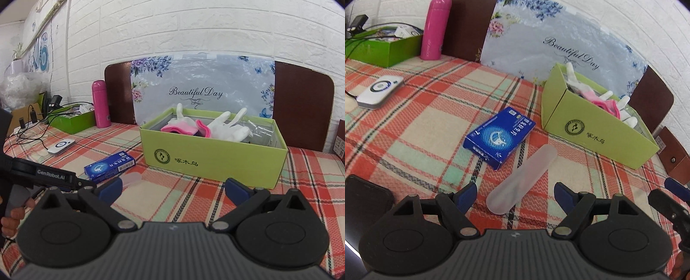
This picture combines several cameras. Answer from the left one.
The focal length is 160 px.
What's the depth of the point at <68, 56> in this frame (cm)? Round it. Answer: around 70 centimetres
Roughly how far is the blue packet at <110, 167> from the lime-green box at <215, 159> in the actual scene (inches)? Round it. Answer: around 8 inches
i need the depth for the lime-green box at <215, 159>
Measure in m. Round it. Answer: around 0.27 metres
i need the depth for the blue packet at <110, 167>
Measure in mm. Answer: around 315 millimetres
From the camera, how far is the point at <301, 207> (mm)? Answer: around 60 millimetres
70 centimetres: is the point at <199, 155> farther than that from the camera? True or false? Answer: false
